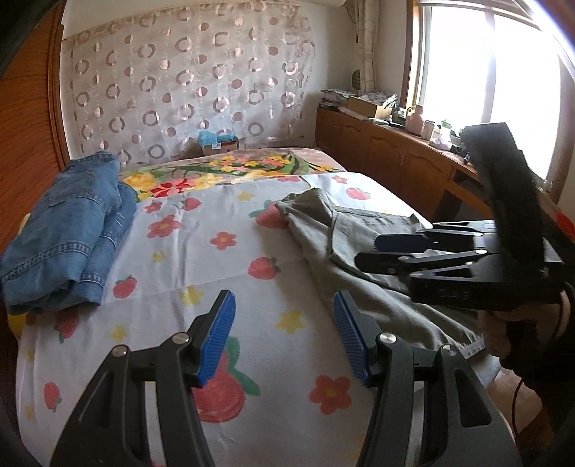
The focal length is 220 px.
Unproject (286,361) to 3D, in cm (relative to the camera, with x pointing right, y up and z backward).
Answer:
(0.0, -10.1, -16.3)

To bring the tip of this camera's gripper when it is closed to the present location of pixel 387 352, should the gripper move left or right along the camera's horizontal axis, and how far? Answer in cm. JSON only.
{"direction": "right", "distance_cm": 3.7}

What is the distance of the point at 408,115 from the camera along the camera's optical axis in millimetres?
1348

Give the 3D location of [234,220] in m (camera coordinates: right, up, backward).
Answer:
(-0.075, 0.027, -0.313)

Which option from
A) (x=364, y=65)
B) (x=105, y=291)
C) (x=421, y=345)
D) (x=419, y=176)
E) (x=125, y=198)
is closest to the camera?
(x=421, y=345)

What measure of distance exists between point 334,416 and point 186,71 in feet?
6.847

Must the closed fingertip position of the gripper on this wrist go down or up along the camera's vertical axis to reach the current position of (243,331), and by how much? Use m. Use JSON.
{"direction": "down", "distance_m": 0.048}

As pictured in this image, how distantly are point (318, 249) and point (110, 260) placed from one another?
0.846 ft

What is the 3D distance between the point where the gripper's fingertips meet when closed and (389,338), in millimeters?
71

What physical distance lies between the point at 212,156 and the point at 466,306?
1416mm

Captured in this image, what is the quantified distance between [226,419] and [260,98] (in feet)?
6.917

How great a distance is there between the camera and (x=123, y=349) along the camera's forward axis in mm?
61

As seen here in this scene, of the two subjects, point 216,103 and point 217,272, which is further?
point 216,103

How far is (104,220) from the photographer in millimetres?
214

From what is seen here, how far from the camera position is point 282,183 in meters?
0.413

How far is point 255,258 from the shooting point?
0.837 ft

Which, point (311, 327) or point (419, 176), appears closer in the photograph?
point (311, 327)

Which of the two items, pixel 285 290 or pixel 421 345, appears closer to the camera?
pixel 421 345

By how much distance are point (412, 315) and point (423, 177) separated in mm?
1310

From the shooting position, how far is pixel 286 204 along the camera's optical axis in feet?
1.021

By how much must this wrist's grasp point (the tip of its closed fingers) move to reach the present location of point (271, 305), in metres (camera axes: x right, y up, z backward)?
(-0.014, -0.029, -0.077)

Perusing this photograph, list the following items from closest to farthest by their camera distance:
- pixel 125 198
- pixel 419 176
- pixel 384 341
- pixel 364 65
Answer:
1. pixel 384 341
2. pixel 125 198
3. pixel 419 176
4. pixel 364 65

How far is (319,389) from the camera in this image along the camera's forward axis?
14.4 cm

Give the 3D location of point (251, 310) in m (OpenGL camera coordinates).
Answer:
(-0.033, -0.068, -0.201)

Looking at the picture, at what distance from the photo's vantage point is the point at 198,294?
0.209 meters

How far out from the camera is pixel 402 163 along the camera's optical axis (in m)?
1.279

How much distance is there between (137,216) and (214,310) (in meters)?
0.313
